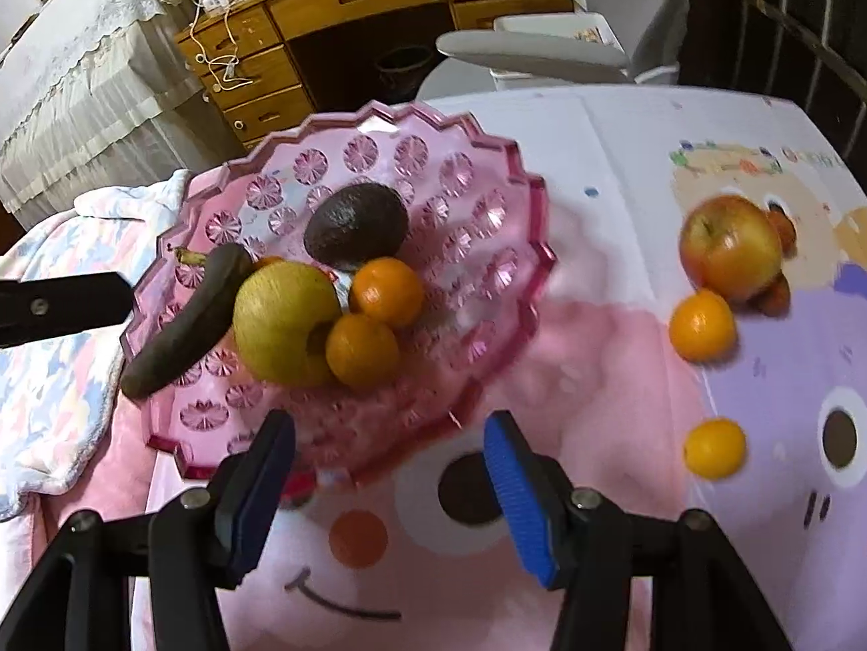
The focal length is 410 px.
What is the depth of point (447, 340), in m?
0.216
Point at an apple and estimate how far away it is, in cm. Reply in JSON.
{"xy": [728, 246], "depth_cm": 15.8}
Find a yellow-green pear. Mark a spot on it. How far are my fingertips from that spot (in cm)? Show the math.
Where the fingertips would meet: at (392, 424), depth ~ 12.9 cm
Yellow-green pear: at (288, 319), depth ~ 20.2 cm
Ahead = object depth - fingertip depth = 20.2 - 12.9 = 7.3 cm
Right of the fingertips ~ -5.2 cm
Down from the fingertips ~ -3.3 cm
Distance = sqrt(ahead**2 + right**2 + down**2) = sqrt(7.3**2 + (-5.2)**2 + (-3.3)**2) = 9.6 cm
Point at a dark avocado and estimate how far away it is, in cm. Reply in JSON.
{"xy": [358, 223], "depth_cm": 24.4}
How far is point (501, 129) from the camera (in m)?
0.330
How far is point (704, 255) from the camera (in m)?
0.173
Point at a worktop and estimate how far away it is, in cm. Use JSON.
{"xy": [620, 152], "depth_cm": 28.0}
